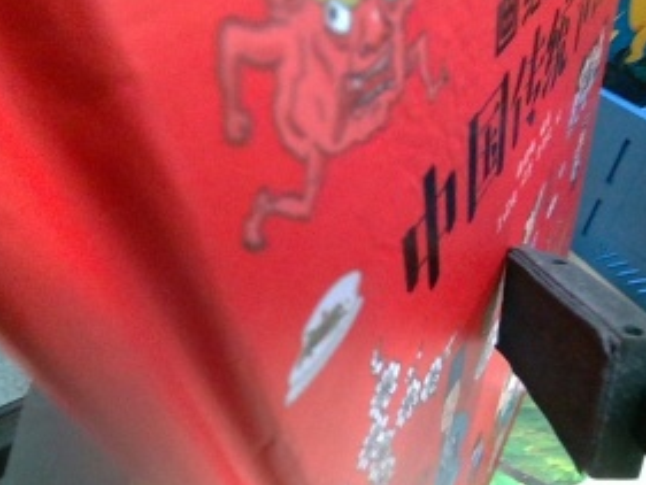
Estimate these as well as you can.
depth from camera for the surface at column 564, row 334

8.1 cm

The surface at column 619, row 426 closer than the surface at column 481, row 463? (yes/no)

Yes

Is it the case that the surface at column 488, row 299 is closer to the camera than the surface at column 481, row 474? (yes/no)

Yes

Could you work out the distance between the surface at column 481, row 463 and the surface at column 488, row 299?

8.3 cm

